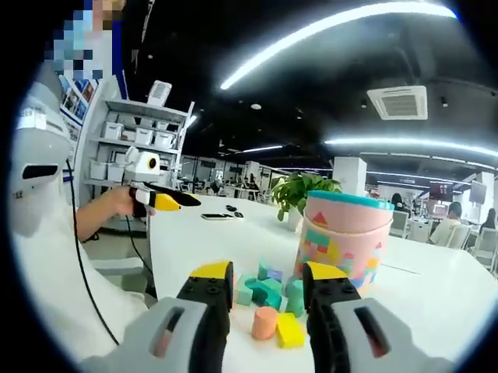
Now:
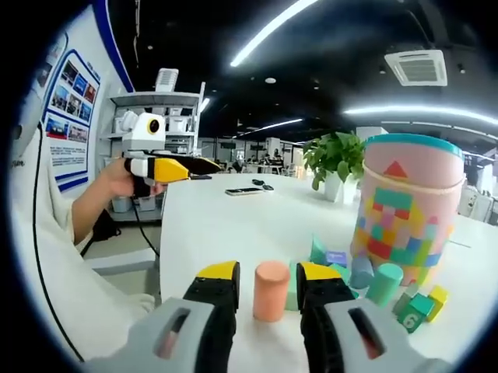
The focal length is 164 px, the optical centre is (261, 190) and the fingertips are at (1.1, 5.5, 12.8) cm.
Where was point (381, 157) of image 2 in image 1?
[312, 208]
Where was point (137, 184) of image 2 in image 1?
[137, 207]
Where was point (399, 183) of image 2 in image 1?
[321, 228]
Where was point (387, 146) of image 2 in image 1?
[316, 200]
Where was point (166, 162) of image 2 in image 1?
[164, 197]
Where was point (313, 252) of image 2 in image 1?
[259, 269]
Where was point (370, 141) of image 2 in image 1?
[309, 193]
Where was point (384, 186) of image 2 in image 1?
[312, 229]
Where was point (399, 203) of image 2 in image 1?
[320, 241]
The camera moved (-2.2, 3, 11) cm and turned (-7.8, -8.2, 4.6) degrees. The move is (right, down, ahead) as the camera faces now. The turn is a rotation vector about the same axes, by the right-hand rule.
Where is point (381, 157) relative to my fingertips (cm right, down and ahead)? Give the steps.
Match in image 1: (312, 208)
Lens distortion: too large to triangulate
Depth ≈ 17.6 cm
Right of the camera ≈ 16.3 cm
Down from the camera ≈ -4.5 cm
Offset = (right, down, depth) − fingertips = (16.3, -4.5, 17.6) − (1.1, 5.5, 12.8) = (15.2, -10.0, 4.8) cm
Would the fingertips close on that exact spot? no
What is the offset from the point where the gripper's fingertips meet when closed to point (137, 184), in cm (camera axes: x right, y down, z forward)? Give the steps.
Match in image 1: (137, 207)
Lens distortion: too large to triangulate
Depth ≈ 21.3 cm
Right of the camera ≈ -20.6 cm
Down from the camera ≈ -1.0 cm
Offset = (right, down, depth) − fingertips = (-20.6, -1.0, 21.3) − (1.1, 5.5, 12.8) = (-21.7, -6.5, 8.5) cm
Would the fingertips close on that exact spot? no
